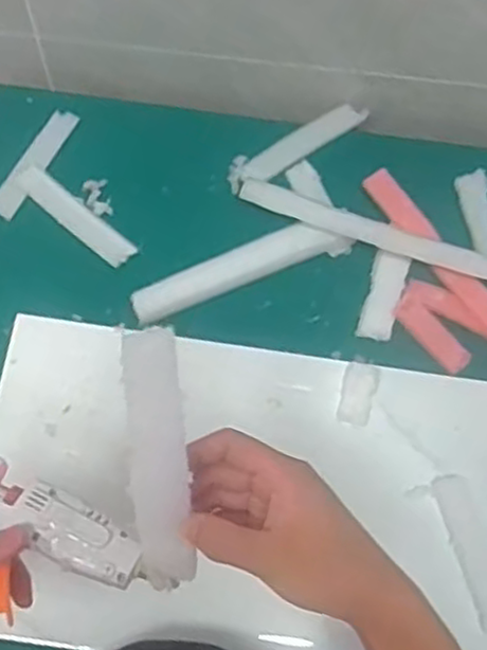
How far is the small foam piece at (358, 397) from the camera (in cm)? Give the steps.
Endpoints: (366, 362), (349, 424)
Physical size: about 6.2 cm
Size in the image = sqrt((366 - 349)^2 + (424 - 362)^2) = 64 px
Focal length: about 760 px
Distance from the camera = focal length * physical size / size in the image = 760 * 6.2 / 64 = 73.6 cm
